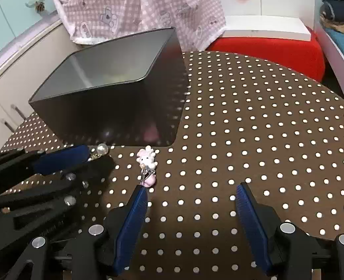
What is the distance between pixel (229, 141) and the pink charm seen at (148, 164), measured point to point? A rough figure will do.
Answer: Estimated: 68 mm.
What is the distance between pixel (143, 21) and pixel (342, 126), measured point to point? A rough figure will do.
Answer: Estimated: 671 mm.
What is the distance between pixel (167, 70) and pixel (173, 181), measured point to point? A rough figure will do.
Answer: Estimated: 87 mm.
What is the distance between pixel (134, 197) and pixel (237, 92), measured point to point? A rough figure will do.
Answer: Estimated: 149 mm.
